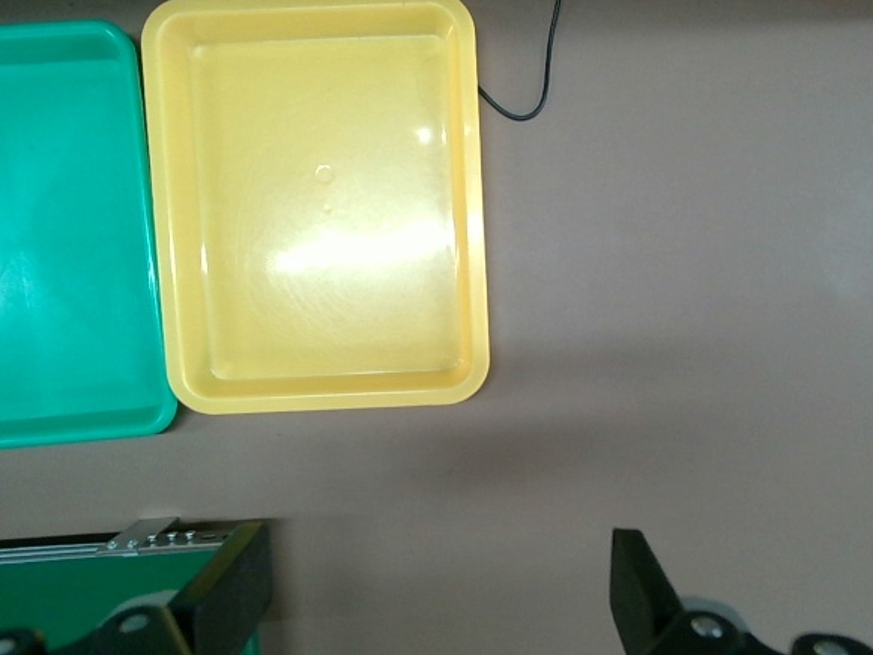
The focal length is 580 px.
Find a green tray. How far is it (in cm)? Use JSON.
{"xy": [66, 224], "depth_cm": 48.8}
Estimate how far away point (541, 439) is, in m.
0.514
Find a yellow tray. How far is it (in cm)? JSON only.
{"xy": [325, 196], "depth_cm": 49.3}
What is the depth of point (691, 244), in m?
0.508
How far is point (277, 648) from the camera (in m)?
0.519
